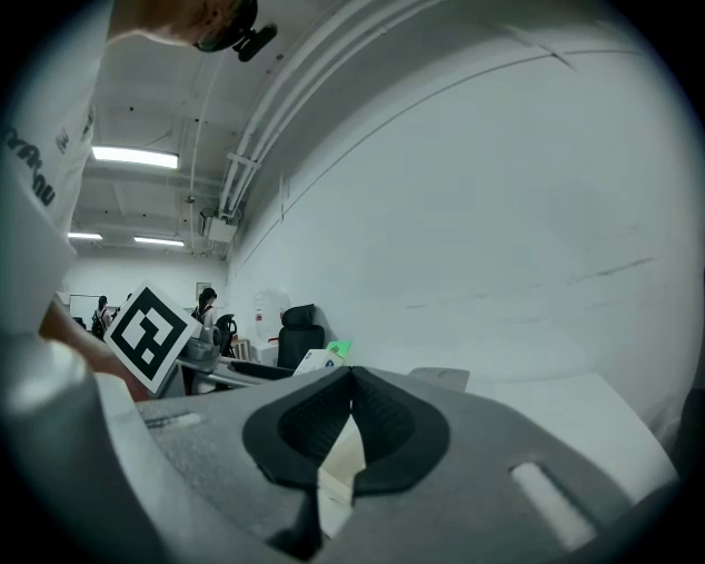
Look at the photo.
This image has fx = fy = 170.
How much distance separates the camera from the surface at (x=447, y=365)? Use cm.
56.5 centimetres, roughly.
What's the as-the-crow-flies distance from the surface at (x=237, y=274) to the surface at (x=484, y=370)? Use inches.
Looks like 162.9 inches.
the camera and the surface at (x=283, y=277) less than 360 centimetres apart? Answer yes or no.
yes
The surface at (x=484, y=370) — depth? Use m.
Maybe 0.468 metres.
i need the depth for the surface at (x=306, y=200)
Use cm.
I'd estimate 136.0 centimetres.
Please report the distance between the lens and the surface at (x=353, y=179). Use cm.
Looks like 98.1 centimetres.
